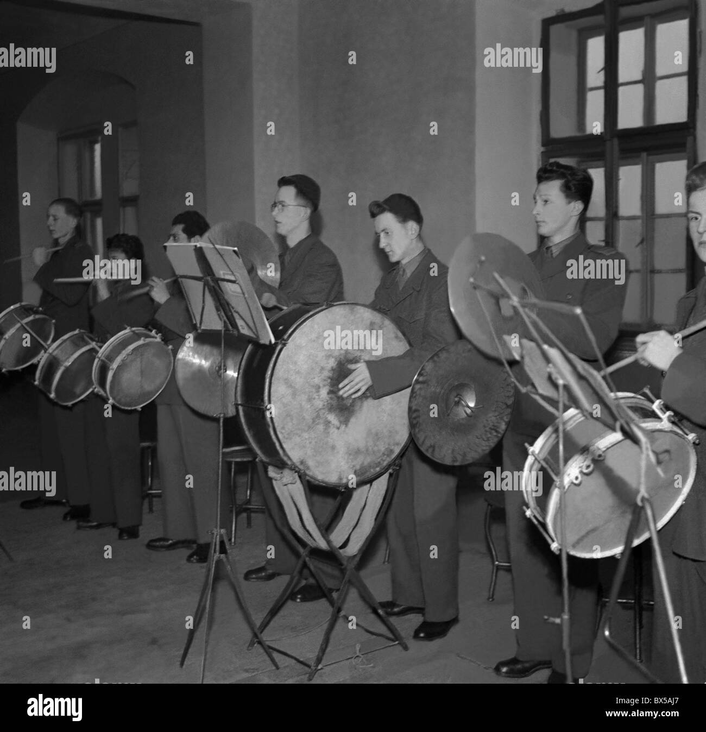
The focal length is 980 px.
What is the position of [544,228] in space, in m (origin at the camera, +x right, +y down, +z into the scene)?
(0.65, -0.46, 3.30)

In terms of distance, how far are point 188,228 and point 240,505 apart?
67.6 inches

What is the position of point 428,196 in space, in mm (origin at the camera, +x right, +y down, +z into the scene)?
(438, -982, 5664)

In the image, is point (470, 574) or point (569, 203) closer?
point (569, 203)

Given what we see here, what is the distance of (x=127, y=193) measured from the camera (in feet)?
29.7

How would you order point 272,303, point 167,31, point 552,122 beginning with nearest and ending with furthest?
point 272,303 → point 552,122 → point 167,31

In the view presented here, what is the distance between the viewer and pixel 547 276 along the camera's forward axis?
327 centimetres

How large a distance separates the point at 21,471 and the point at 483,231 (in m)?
3.94

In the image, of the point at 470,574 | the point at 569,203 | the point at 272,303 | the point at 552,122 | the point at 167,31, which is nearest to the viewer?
the point at 569,203

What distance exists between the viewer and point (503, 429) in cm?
323

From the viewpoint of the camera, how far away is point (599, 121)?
5.30 m

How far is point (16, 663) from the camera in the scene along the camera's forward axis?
3.59m

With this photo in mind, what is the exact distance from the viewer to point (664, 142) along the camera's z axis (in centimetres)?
497

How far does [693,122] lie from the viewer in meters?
4.80

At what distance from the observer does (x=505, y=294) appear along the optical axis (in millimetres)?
2492

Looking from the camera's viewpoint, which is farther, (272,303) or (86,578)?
(86,578)

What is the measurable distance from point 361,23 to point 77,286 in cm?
237

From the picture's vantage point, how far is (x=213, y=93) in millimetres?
6754

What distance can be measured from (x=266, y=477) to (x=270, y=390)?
3.54 ft

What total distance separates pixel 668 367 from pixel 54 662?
245 cm

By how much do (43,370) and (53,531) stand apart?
92 cm

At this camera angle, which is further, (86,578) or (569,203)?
(86,578)

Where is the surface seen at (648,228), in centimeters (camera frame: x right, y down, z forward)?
(155, -72, 513)
